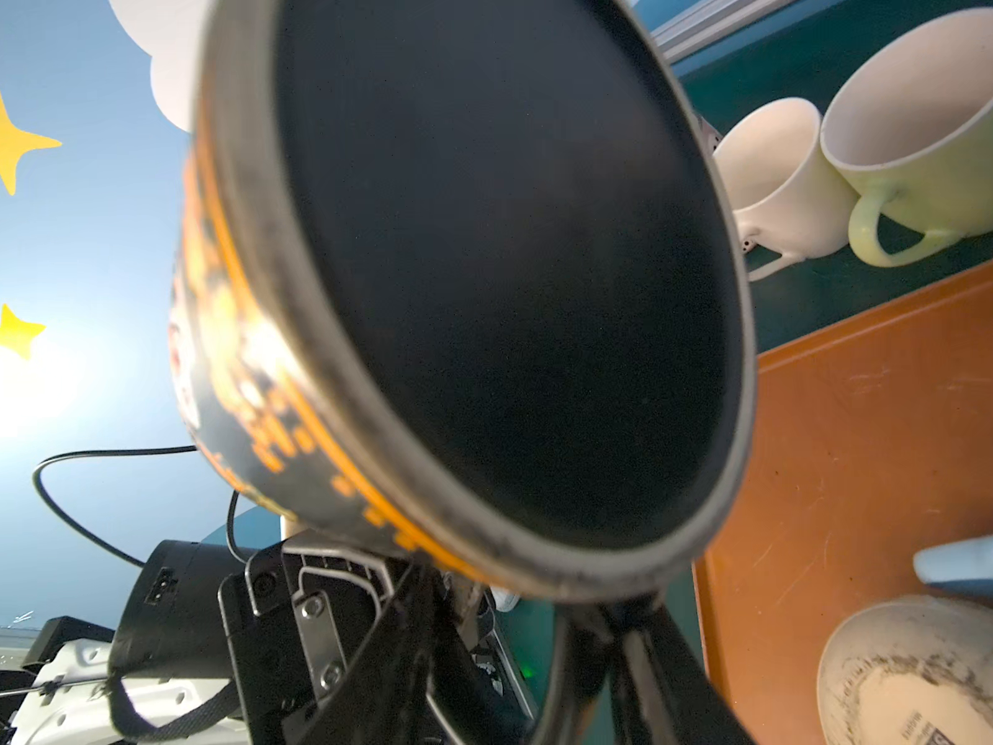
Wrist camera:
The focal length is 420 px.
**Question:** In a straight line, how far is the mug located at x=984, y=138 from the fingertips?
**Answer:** That's about 0.293 m.

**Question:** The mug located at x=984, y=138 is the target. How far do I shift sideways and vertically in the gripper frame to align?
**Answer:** Shift 0.236 m to the right and 0.078 m up.

